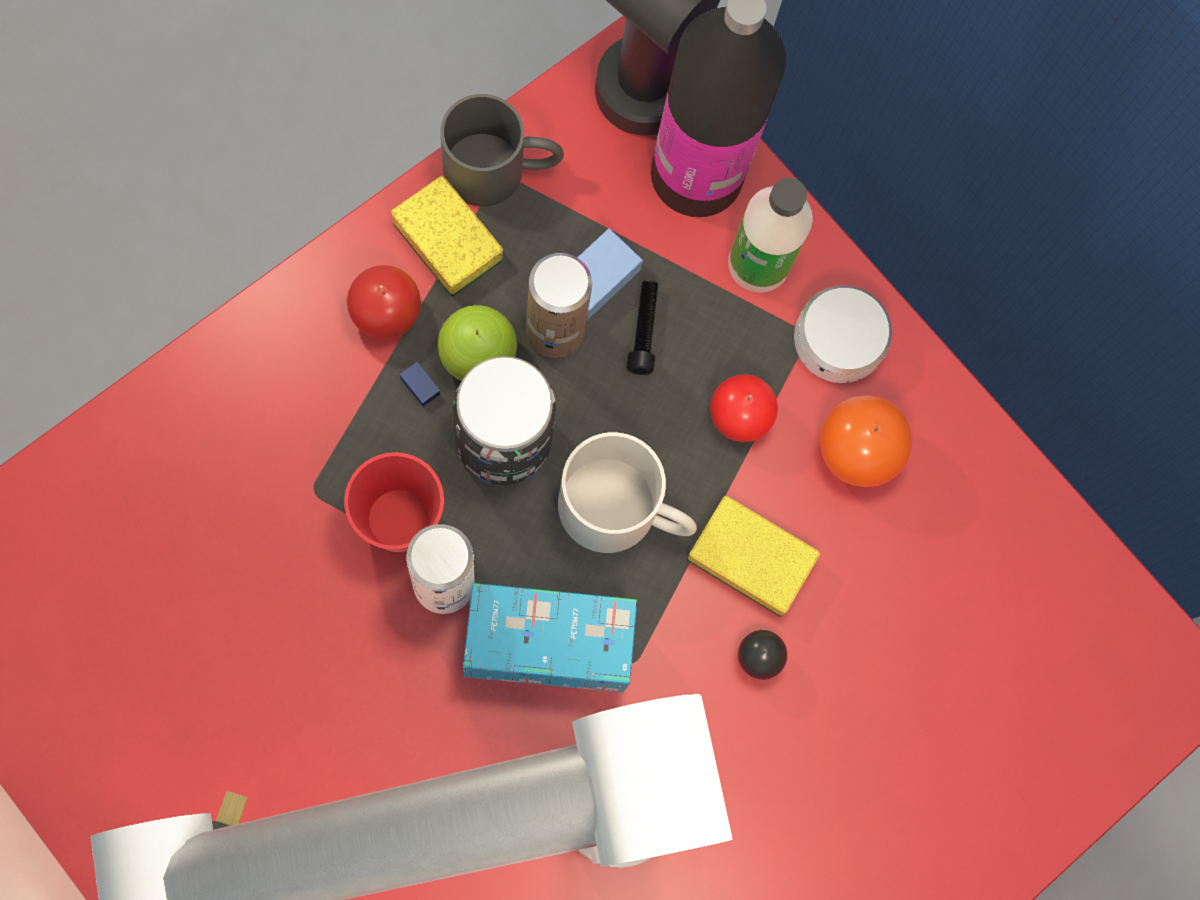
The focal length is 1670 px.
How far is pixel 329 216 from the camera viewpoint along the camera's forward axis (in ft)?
7.495

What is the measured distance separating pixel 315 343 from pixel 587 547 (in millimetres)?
307

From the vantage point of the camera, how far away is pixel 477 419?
1.368 m

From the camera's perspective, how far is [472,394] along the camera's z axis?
4.503 feet

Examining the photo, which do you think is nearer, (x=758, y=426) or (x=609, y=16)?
(x=758, y=426)

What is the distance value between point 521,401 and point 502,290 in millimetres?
189

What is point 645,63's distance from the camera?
1.474m

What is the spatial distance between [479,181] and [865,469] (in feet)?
1.398

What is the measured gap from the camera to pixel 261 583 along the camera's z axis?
1448 millimetres

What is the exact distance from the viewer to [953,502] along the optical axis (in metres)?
1.507

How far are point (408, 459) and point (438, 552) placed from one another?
4.40 inches

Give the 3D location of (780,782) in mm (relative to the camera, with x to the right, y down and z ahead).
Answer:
(155, 285, 1435)

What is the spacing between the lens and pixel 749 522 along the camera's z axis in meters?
1.463

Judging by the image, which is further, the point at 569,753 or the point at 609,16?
the point at 609,16

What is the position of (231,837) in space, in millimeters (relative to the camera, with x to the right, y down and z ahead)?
(-212, 223, 963)

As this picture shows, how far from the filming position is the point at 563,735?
1.433 metres

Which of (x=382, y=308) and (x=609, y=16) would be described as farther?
(x=609, y=16)
